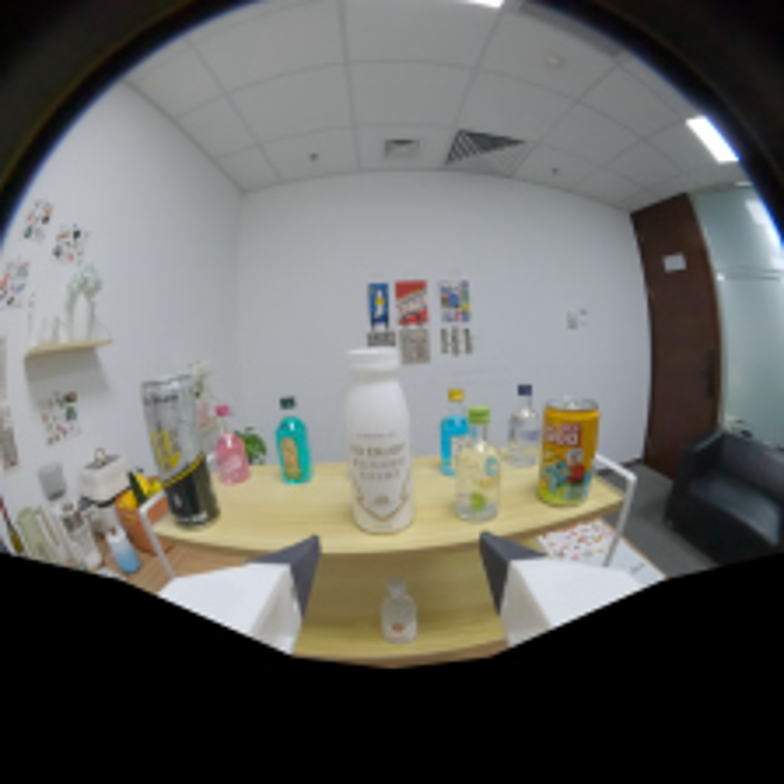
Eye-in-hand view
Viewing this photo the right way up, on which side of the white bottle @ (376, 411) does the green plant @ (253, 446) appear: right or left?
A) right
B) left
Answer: B
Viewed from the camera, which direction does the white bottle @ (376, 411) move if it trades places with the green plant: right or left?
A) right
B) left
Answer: B
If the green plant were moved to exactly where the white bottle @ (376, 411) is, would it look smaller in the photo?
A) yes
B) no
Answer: B
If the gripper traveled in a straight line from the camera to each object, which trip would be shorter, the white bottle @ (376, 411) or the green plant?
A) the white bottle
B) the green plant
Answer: A
